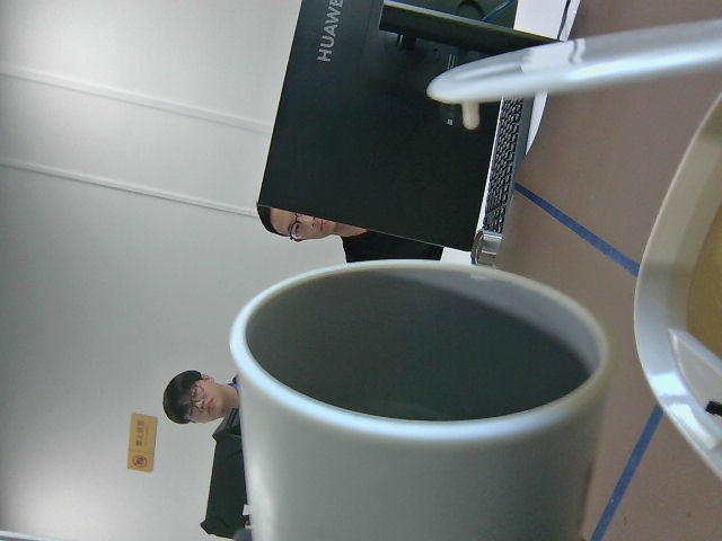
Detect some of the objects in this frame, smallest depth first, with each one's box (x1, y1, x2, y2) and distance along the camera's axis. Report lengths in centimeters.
white bowl: [634, 95, 722, 478]; 16.9 cm
black Huawei monitor: [258, 0, 502, 250]; 74.4 cm

